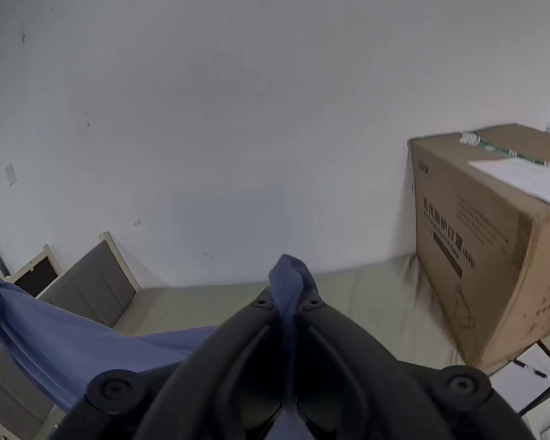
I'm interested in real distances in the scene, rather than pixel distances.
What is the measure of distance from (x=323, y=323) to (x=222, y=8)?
0.95 m

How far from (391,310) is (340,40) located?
0.93m

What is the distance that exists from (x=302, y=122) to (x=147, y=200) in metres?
0.77

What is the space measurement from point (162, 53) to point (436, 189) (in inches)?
42.47

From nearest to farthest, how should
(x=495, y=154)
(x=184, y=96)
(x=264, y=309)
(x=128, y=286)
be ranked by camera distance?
(x=264, y=309) → (x=495, y=154) → (x=184, y=96) → (x=128, y=286)

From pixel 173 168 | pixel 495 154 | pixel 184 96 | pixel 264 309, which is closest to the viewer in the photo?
pixel 264 309

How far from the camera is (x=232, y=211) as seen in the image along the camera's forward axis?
984 mm

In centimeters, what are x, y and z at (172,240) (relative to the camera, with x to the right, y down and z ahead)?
(-49.3, 10.6, 110.8)

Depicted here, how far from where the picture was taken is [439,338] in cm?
57.9

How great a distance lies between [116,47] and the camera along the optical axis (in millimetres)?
712

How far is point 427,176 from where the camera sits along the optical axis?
2.209 feet

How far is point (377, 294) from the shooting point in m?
0.84

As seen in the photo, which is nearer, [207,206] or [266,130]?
[266,130]

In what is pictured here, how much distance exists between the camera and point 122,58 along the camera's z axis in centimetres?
73.6

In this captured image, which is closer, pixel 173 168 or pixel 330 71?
pixel 330 71

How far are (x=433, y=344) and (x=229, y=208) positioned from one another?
882mm

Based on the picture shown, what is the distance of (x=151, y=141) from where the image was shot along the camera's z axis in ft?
2.93

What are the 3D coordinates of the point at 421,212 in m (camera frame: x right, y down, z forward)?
(0.551, -0.016, 0.814)

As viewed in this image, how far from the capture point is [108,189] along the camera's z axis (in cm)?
103.9

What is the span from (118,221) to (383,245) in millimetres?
1291

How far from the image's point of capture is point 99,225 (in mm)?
1161

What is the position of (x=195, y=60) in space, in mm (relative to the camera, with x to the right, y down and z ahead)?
(-297, -564, 720)

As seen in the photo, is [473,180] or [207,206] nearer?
[473,180]
